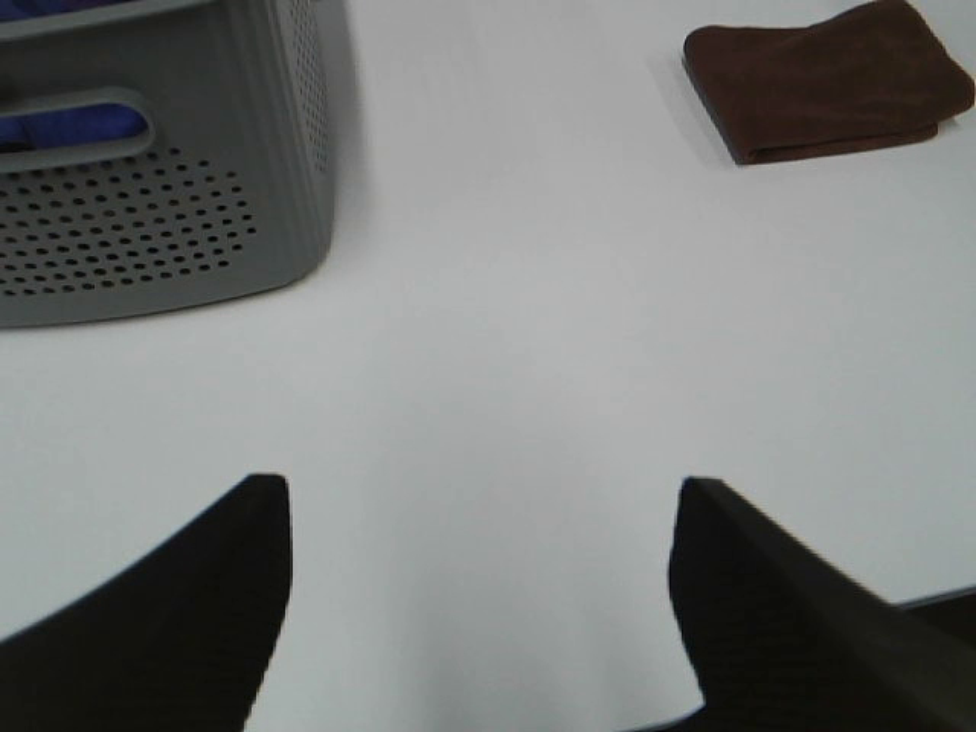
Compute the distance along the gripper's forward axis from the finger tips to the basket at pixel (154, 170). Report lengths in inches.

about 10.4 inches

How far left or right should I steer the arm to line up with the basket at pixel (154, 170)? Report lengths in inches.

left 6.0 inches

